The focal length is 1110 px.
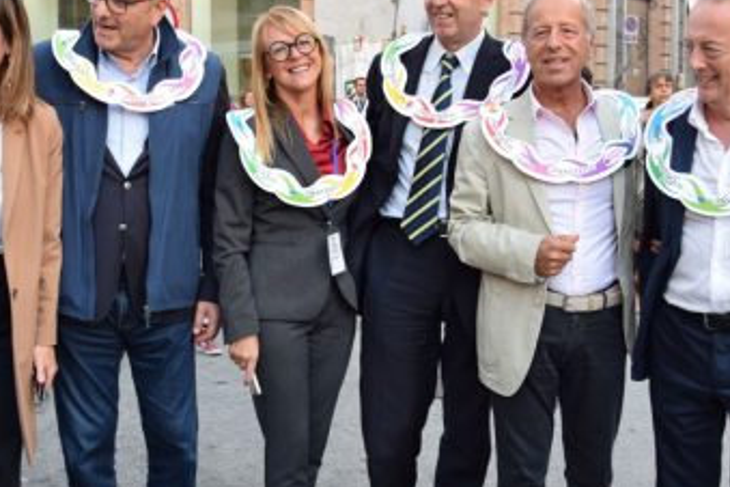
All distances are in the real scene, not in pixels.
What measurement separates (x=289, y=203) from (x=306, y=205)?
0.18ft

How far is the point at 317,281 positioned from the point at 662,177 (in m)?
1.14

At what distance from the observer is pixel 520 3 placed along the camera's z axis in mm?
19030

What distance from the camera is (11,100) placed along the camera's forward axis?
3.29 metres

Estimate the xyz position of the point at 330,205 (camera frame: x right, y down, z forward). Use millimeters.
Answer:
(-115, -125, 3675)

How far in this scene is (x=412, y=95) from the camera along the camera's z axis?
3.78 meters

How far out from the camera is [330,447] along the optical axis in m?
5.57

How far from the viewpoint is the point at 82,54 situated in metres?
3.60

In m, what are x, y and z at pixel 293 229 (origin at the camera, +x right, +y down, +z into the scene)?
(-0.23, -0.05, 3.65)

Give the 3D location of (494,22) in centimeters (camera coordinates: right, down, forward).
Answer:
(214, -367, 1864)

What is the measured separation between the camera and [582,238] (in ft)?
11.2

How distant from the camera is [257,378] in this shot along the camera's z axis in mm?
3655

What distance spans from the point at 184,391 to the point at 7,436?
1.99 ft

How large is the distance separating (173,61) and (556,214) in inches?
53.3

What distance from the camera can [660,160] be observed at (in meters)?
3.26

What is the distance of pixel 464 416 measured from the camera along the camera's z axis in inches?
150

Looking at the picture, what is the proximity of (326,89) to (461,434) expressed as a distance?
1263 millimetres

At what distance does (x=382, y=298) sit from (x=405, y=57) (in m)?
0.86
